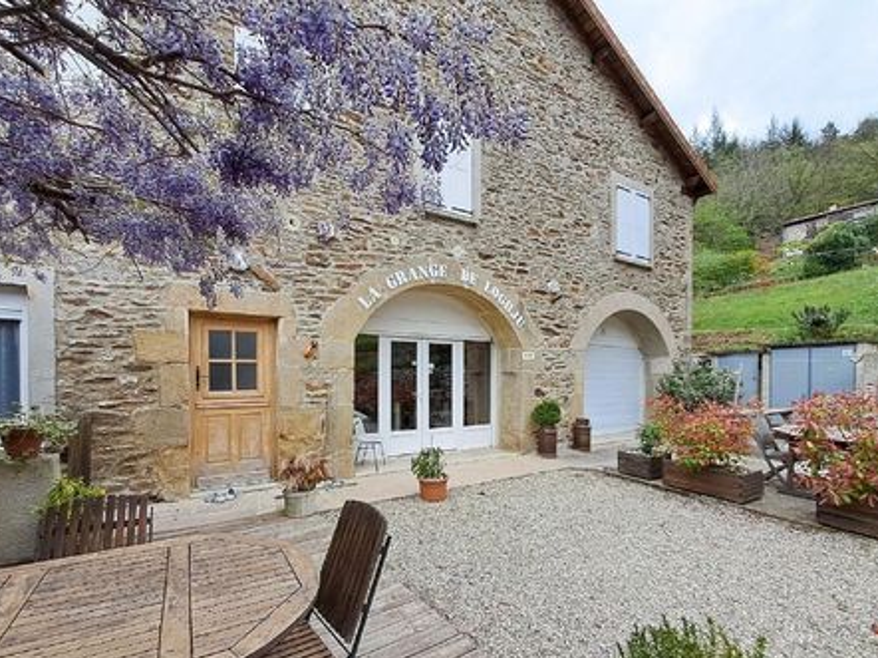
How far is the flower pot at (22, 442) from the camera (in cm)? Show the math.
Opposite edges: (1, 440), (43, 440)
Real span ≈ 27.6 cm
Span in the image = 43 - 1 = 42 px
Focal length ≈ 480 px
Depth = focal length · real span / span in the image = 480 · 27.6 / 42 = 315.4 cm
